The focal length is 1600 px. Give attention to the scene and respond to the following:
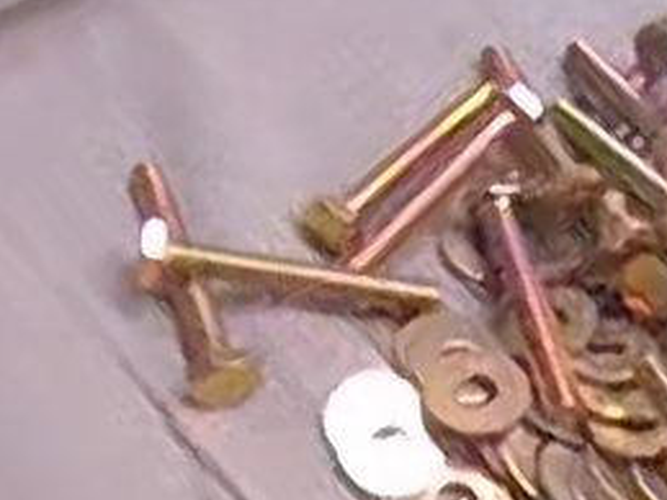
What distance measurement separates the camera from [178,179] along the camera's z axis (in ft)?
1.212

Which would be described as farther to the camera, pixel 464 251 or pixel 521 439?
pixel 464 251

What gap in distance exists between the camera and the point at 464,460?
1.060ft

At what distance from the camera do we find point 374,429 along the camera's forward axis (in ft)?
1.073

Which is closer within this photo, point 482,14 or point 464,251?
point 464,251

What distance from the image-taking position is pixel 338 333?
13.31 inches

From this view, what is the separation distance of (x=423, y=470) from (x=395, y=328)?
0.109 feet

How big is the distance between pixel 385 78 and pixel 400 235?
0.066 m

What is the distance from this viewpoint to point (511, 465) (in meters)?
0.320

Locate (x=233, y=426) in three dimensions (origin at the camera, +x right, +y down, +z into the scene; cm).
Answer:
(-2.0, 3.6, 32.6)

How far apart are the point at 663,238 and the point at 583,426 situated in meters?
0.045

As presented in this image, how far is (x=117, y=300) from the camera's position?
343 millimetres

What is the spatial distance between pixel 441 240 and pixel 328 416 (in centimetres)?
5.4

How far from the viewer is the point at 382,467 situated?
1.059 ft

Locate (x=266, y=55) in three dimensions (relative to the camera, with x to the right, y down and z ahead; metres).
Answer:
(-0.016, -0.048, 0.394)

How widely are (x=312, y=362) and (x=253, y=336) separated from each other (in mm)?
14

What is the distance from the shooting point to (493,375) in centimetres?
33.0

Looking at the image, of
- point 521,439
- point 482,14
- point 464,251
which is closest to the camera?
point 521,439

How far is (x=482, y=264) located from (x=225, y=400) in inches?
2.66

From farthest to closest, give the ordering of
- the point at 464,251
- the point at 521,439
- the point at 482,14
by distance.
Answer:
the point at 482,14 > the point at 464,251 > the point at 521,439

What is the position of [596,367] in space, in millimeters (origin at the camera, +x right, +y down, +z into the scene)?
(55, 25, 335)

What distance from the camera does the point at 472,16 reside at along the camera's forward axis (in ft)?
1.414
